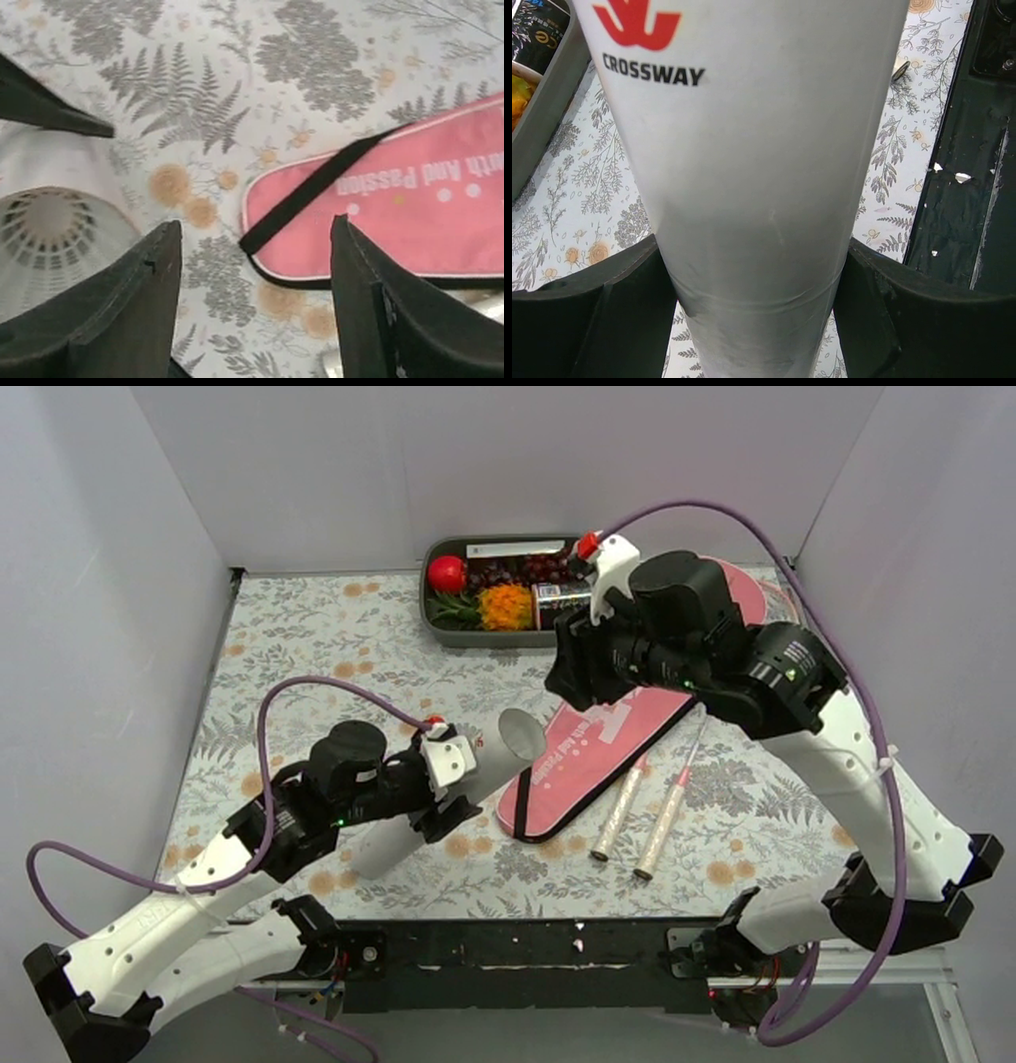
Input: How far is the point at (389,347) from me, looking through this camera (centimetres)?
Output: Close to 8.3 centimetres.
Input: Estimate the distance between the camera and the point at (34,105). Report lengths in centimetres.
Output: Close to 26.7 centimetres.
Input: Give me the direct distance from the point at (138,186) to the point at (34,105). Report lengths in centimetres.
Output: I'd say 27.9 centimetres.
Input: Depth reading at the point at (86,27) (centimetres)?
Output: Maybe 56.8 centimetres.
